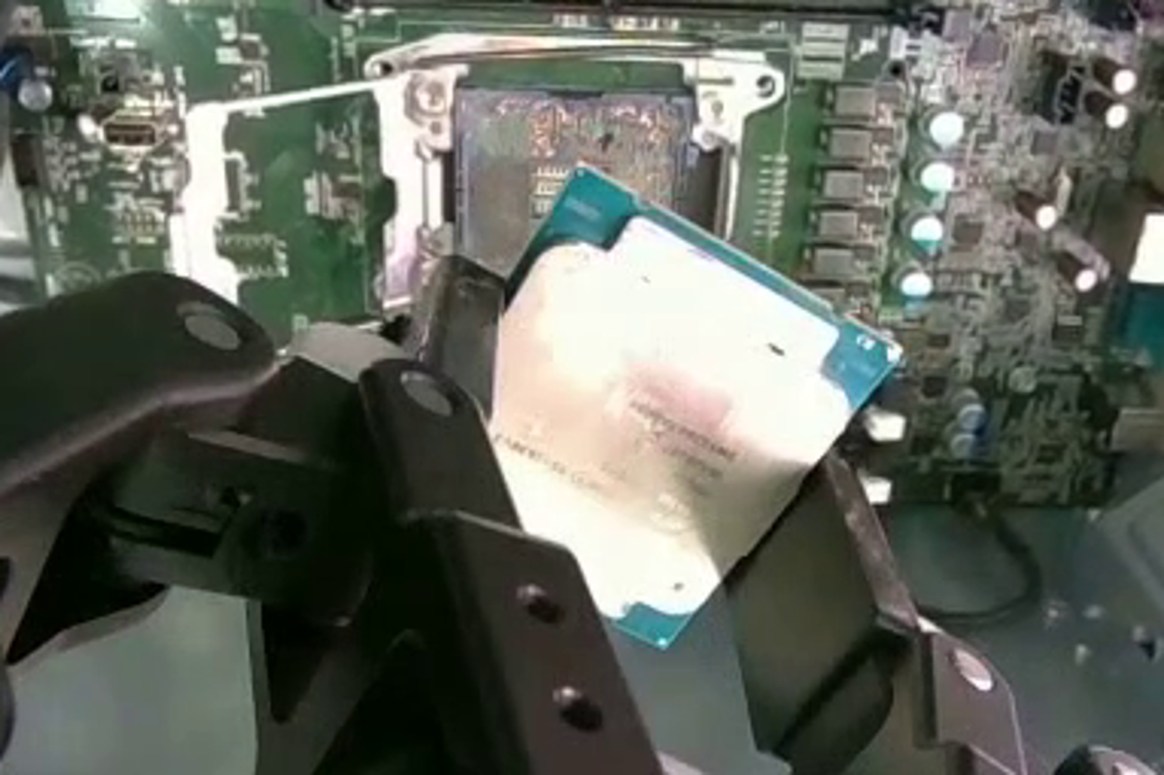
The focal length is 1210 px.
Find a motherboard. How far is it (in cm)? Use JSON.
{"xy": [332, 28], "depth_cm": 29.2}
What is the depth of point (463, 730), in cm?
8.0
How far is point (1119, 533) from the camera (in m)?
0.300
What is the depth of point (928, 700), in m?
0.117
